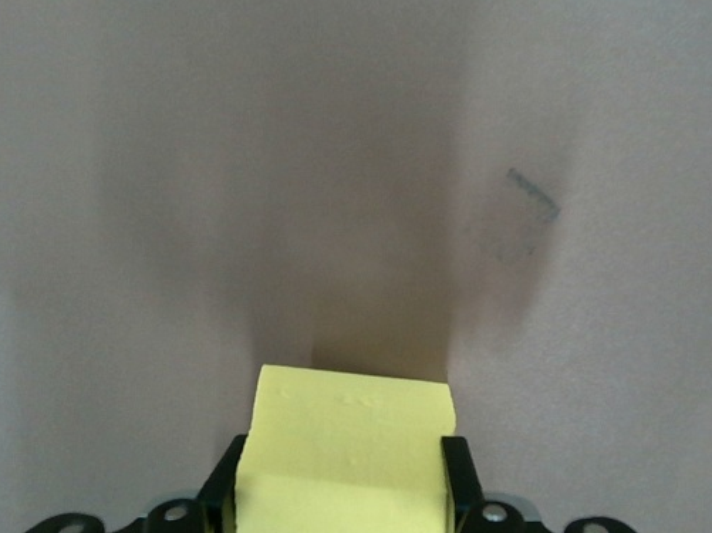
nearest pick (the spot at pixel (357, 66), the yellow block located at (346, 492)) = the yellow block located at (346, 492)
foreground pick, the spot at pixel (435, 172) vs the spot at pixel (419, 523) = the spot at pixel (419, 523)
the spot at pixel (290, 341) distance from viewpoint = 7.4 in
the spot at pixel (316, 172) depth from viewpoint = 6.8 in
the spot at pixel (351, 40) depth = 6.3 in
